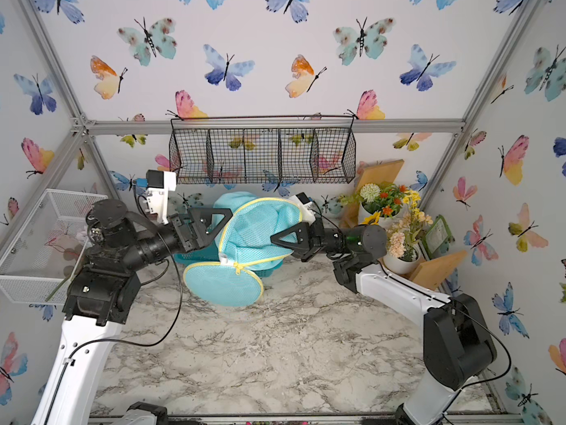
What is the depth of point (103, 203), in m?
0.438
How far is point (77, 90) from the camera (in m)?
0.891
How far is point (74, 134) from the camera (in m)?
0.913
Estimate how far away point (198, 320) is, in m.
0.956
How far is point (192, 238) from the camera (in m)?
0.498
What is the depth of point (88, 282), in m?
0.432
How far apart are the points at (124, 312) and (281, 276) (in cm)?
66.4
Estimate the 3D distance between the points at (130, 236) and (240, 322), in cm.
58.2
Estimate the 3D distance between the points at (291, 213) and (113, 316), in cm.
40.2
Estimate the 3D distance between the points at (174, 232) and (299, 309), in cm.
58.9
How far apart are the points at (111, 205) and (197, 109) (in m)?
0.623
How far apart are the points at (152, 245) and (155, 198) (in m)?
0.082
